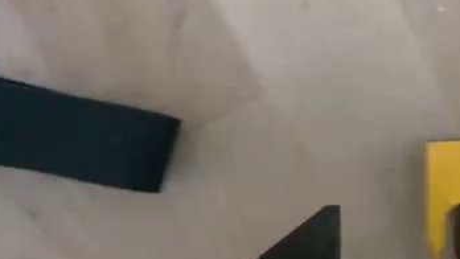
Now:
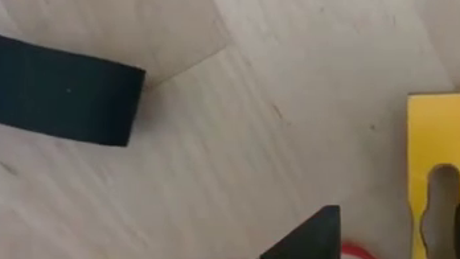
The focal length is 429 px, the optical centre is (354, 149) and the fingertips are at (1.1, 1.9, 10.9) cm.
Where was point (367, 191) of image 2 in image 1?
[386, 231]
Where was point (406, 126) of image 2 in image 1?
[425, 170]
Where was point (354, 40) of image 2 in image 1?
[374, 92]
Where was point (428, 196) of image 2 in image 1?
[446, 235]
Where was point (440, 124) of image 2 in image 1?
[456, 168]
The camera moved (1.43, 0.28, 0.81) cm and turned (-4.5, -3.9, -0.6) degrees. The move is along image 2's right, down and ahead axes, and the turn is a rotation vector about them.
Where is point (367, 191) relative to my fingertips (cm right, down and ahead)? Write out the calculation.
Match in image 1: (386, 231)
Lens distortion: small
Without the rotation = (386, 231) rotated by (4.5, 3.9, 0.6) degrees = (414, 197)
Disparity in x = 414 - 367 = 47 px
Pixels from centre = 414 - 354 = 60 px
Depth = (focal length * move right - pixels from centre * move ahead) / disparity = (429 * 1.43 - 60 * 0.81) / 47 = (613.47 - 48.6) / 47 = 564.87 / 47 = 12.0 cm
Right of the camera = (x - centre x) * depth / focal length = (367 - 354) * 12.0 / 429 = 0.4 cm
Down from the camera = (y - centre y) * depth / focal length = (191 - 149) * 12.0 / 429 = 1.2 cm
Offset = (right, down, depth) - fingertips = (0.4, 1.2, 12.0) - (1.1, 1.9, 10.9) = (-0.7, -0.7, 1.1) cm
Would closing now pinch that exact spot? maybe
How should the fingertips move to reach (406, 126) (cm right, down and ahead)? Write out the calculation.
Match in image 1: (425, 170)
Lens distortion: small
Without the rotation = (425, 170) rotated by (4.5, 3.9, 0.6) degrees = (455, 137)
Disparity in x = 455 - 406 = 49 px
Pixels from centre = 455 - 354 = 101 px
Depth = (focal length * move right - pixels from centre * move ahead) / disparity = (429 * 1.43 - 101 * 0.81) / 49 = (613.47 - 81.81) / 49 = 531.66 / 49 = 10.9 cm
Right of the camera = (x - centre x) * depth / focal length = (406 - 354) * 10.9 / 429 = 1.3 cm
Down from the camera = (y - centre y) * depth / focal length = (126 - 149) * 10.9 / 429 = -0.6 cm
Offset = (right, down, depth) - fingertips = (1.3, -0.6, 10.9) - (1.1, 1.9, 10.9) = (0.2, -2.5, 0.0) cm
Would closing now pinch that exact spot? no
